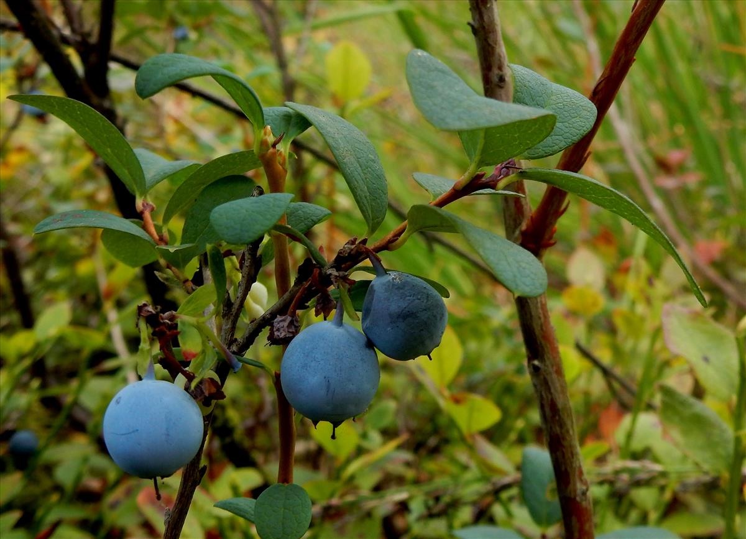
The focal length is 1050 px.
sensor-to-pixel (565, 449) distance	5.0in
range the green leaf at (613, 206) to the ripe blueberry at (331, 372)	1.2in
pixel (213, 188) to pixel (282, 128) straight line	0.4in
